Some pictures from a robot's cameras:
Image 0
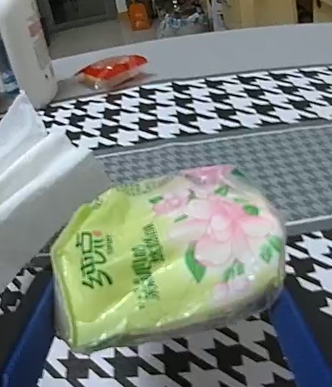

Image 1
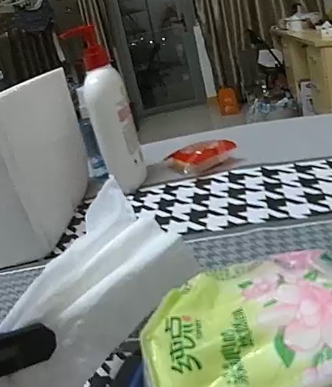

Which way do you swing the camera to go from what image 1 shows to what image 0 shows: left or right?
Right.
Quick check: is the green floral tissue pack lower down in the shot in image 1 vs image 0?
Yes.
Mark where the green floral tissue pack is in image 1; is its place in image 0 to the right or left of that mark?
Left.
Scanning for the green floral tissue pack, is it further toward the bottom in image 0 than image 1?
No.
